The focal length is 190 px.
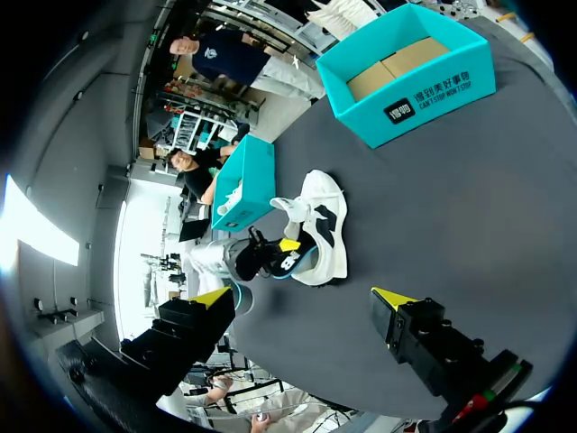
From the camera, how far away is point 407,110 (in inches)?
11.01

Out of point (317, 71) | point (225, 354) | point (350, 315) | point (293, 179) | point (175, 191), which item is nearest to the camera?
point (350, 315)

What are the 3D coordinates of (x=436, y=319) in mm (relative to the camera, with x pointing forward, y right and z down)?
(54, 54, 39)

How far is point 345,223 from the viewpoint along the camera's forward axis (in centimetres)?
44.2

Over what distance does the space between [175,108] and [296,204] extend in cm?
342.6

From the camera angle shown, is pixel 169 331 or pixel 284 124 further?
pixel 284 124

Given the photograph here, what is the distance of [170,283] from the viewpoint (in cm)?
337.1

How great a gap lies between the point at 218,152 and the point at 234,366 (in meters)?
2.249

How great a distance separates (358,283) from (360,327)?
0.341ft

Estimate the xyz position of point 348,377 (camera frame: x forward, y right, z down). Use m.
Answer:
(0.345, 0.114, 0.387)

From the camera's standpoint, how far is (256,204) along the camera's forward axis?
647mm

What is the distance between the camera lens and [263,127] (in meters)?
2.818

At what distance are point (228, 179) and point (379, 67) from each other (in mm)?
871

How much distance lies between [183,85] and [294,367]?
3.908 meters

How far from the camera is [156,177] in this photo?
3.844 metres

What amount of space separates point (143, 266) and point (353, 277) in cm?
177.0

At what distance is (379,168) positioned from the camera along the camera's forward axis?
390 mm

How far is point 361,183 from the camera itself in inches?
16.68

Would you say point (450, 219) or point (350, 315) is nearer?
point (450, 219)

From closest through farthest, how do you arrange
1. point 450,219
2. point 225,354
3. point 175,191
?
point 450,219, point 225,354, point 175,191

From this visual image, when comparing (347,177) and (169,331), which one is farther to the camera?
(347,177)

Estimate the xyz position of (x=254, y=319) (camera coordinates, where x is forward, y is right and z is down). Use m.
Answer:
(0.705, -0.202, 0.411)

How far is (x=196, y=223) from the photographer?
1416 millimetres
